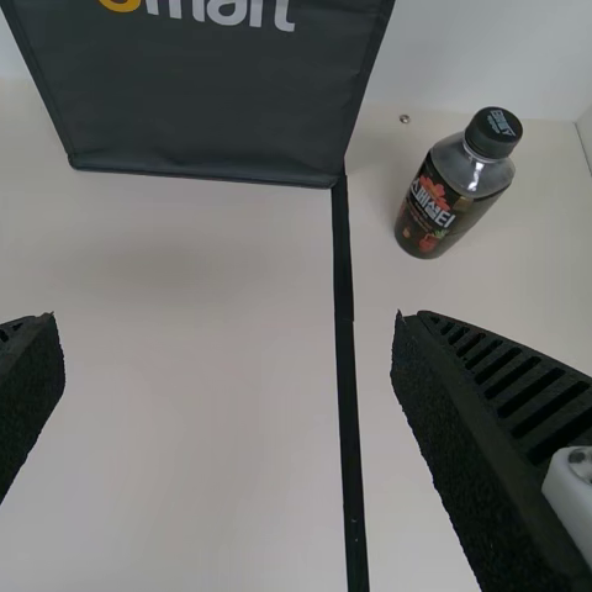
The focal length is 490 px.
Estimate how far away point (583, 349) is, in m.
0.48
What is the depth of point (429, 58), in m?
0.53
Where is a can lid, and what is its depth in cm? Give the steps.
Pixel: (492, 135)
Opposite edges: (478, 154), (509, 111)
Size in pixels = √((509 − 478)² + (154 − 111)²) = 53 px
Real size ≈ 4.1 cm
Distance from the camera = focal length × real size / size in pixels = 490 × 4.1 / 53 = 37.9 cm
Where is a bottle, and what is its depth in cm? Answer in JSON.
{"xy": [468, 169], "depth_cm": 39.3}
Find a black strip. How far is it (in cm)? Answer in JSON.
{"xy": [342, 253], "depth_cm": 50.4}
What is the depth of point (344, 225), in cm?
51.9
